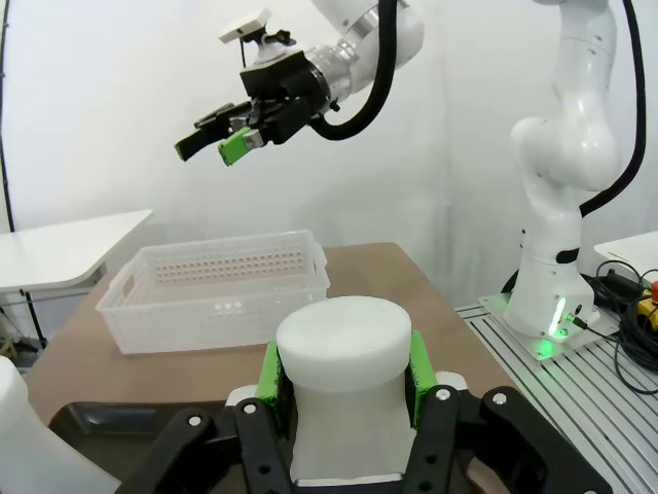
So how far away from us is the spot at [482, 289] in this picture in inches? roughly 56.7 inches
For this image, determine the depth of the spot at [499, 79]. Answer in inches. roughly 45.0 inches
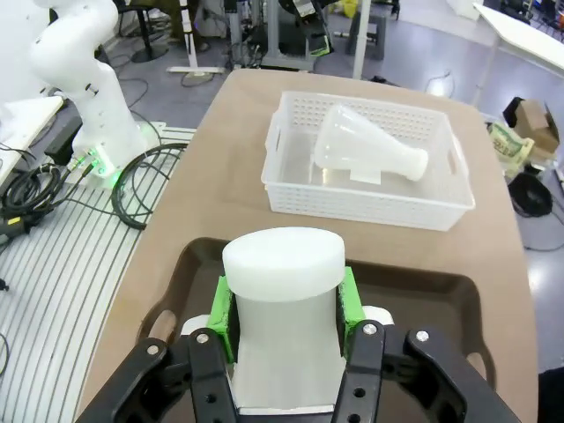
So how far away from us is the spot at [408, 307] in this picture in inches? roughly 14.4 inches
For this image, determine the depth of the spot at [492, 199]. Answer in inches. roughly 18.5 inches
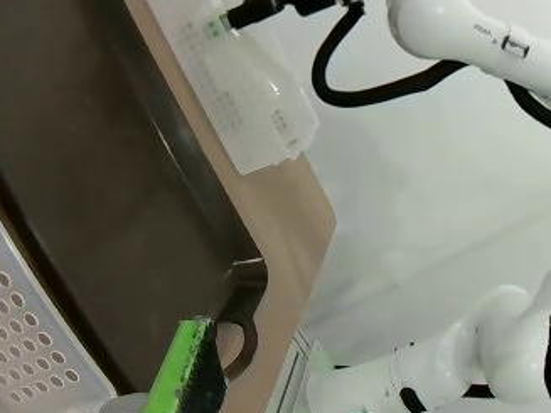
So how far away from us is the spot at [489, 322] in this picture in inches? roughly 38.5 inches
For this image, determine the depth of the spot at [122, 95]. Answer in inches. roughly 22.3 inches
